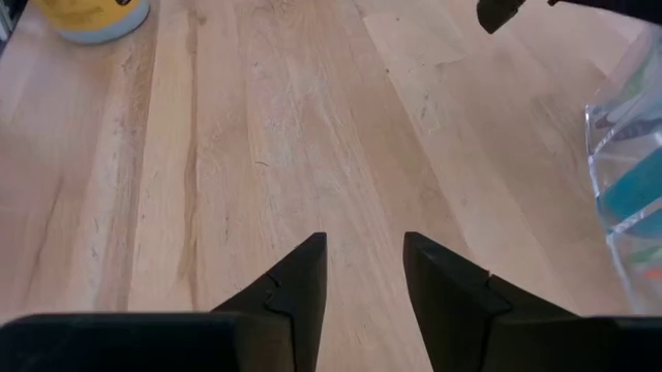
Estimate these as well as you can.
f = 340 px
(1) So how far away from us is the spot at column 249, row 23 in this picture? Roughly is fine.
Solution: about 0.39 m
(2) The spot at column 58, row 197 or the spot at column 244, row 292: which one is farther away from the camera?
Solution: the spot at column 58, row 197
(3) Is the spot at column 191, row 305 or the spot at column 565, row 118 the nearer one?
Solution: the spot at column 191, row 305
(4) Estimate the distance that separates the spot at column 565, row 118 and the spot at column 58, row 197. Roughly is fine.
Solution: about 0.43 m
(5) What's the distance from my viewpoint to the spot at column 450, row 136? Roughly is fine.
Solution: about 0.28 m
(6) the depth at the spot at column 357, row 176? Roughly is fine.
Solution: about 0.27 m
